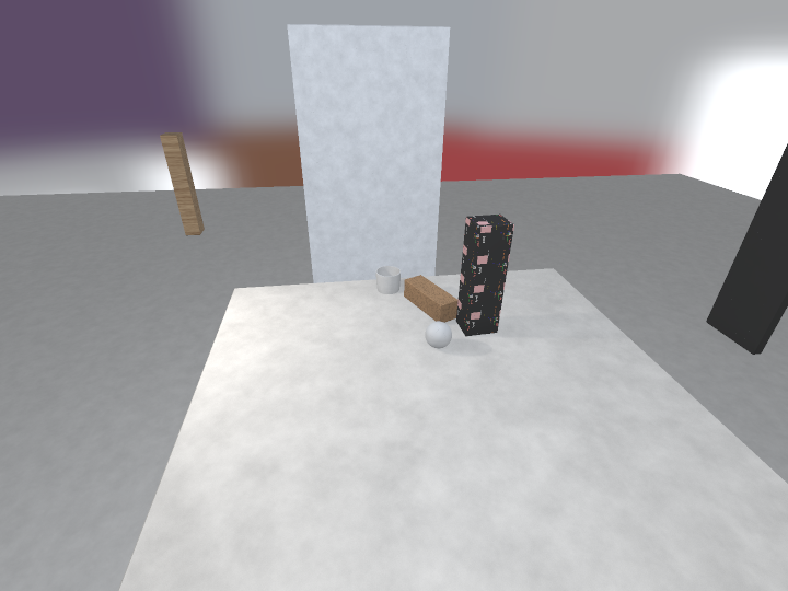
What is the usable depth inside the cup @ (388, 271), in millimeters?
44 millimetres
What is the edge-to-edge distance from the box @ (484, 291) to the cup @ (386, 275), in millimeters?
166 millimetres
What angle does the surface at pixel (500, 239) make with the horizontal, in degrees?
90 deg
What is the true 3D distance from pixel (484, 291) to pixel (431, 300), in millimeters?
121 millimetres
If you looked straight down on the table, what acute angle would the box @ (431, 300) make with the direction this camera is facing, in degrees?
32 deg
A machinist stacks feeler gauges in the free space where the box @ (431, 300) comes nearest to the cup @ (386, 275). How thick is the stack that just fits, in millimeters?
22 millimetres
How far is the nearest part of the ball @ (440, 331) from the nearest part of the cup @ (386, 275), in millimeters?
185 millimetres
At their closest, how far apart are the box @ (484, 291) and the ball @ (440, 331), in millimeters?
39 millimetres
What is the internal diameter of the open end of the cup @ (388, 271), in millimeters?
53 millimetres
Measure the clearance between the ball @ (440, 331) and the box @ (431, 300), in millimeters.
47 millimetres
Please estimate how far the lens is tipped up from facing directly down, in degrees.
60 deg
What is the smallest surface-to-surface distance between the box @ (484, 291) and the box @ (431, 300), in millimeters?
8 millimetres
